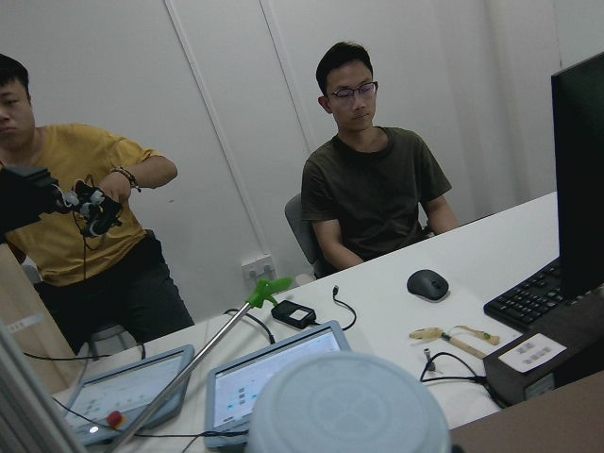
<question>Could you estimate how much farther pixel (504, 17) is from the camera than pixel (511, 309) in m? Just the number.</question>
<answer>1.05</answer>
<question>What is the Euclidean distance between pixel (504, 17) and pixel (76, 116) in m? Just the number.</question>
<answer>2.00</answer>
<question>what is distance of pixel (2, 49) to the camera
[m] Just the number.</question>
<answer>1.98</answer>
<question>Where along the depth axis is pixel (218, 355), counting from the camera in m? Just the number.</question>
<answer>1.02</answer>
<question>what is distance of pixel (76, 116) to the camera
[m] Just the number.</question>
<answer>2.11</answer>
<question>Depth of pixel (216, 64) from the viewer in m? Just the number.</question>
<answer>2.14</answer>
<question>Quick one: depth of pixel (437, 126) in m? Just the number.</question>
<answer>2.40</answer>
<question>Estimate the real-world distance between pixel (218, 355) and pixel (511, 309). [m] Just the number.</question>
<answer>0.64</answer>
